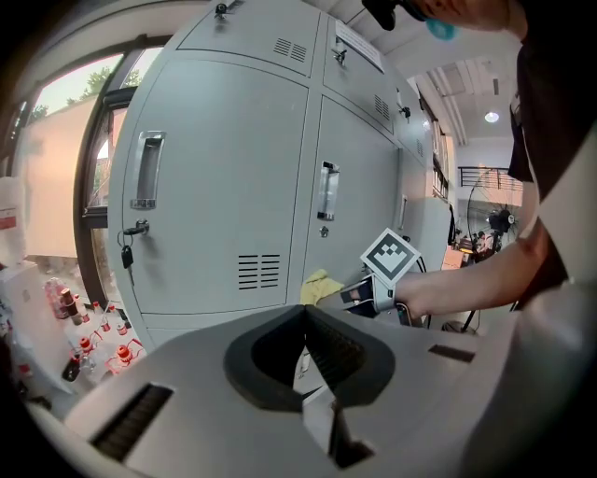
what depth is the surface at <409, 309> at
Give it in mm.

Estimated at 171 millimetres.

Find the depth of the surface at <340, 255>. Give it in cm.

30.2 centimetres from the camera.

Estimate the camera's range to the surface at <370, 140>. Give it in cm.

28.8 centimetres.

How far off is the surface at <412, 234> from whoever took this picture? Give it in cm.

The camera is 46.1 centimetres from the surface at <412, 234>.

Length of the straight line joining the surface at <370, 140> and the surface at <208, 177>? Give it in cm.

Just about 36.2 centimetres.

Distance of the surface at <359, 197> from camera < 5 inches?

Nope

